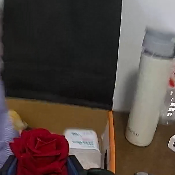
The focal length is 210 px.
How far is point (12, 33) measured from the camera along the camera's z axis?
42.7 cm

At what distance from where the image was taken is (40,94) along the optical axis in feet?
1.539

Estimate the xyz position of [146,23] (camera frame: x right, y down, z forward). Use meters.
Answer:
(0.142, -0.150, 0.477)

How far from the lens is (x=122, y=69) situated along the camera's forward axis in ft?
1.737

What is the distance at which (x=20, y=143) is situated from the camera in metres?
0.124

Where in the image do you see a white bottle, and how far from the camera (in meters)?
(149, 92), 0.386 meters

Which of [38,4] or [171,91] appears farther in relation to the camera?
[171,91]

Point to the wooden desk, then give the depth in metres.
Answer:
[143, 161], 0.388 metres

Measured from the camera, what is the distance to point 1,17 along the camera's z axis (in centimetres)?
44.4

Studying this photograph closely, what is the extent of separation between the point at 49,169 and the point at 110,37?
12.46 inches

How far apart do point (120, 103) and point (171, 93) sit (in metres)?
0.144

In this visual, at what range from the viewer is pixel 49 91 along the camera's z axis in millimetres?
463

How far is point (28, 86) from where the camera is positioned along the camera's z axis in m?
0.468

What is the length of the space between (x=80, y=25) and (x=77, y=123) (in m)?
0.190

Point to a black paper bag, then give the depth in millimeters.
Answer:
[62, 37], 415 millimeters

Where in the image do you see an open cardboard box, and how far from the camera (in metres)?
(111,132), 0.345 metres

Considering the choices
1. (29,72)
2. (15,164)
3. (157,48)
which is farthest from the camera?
(29,72)

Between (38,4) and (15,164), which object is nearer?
(15,164)

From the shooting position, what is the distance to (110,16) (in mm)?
377

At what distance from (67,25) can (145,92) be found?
19.3 cm

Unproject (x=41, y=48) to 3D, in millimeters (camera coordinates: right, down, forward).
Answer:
(-92, -82, 431)
